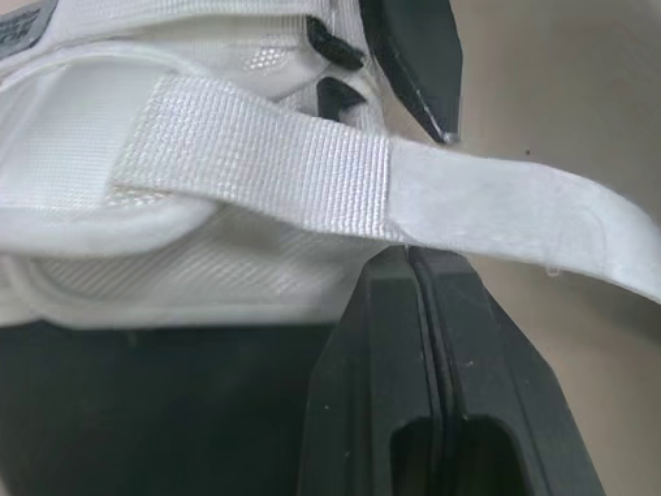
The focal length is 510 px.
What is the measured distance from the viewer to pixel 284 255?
9.9 cm

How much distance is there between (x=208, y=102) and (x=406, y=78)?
2.38 inches

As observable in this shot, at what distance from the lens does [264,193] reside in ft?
0.287

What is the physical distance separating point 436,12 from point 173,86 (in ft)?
0.266

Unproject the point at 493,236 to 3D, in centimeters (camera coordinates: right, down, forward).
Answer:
(3.0, -0.2, 9.2)

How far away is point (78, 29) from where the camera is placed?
0.372 ft

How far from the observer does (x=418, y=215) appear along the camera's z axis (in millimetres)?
92

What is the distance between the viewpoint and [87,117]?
96 millimetres

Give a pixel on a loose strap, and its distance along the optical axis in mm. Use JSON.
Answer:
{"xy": [508, 210], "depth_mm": 94}

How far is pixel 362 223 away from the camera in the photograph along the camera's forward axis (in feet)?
0.299

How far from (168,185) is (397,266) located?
0.129 feet

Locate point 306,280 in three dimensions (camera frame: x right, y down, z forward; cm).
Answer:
(-0.5, 0.6, 10.2)

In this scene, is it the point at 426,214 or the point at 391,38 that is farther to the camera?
the point at 391,38

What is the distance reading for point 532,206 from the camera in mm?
95

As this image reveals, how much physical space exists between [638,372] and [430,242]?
0.213 feet

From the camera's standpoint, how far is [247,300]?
10.1cm

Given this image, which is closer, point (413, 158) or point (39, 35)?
point (413, 158)
